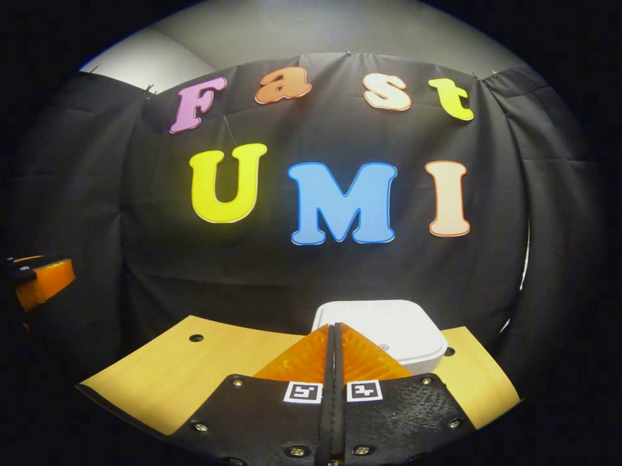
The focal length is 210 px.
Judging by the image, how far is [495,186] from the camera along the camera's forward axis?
53.4 cm

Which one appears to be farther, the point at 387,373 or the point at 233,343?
the point at 233,343

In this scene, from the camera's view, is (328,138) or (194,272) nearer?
(328,138)

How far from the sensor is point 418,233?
61.6 cm

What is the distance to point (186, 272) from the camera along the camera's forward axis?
2.274ft

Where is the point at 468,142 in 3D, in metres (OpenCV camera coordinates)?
(0.586, -0.409, 0.542)

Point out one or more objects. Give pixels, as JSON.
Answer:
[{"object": "tabletop", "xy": [183, 369]}, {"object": "bin", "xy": [387, 327]}]

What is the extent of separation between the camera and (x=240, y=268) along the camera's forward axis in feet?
2.263

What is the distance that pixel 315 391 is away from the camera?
0.059 meters

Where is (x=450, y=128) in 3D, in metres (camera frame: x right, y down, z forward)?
(0.507, -0.460, 0.548)

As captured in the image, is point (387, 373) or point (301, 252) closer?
point (387, 373)

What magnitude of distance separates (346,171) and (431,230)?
0.362 metres

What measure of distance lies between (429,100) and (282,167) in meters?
0.646

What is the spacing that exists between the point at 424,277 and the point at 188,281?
2.919 ft

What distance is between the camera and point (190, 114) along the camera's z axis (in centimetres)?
58.6

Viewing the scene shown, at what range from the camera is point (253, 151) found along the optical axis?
62.5cm

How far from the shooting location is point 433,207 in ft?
1.966

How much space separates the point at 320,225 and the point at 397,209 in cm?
25.6
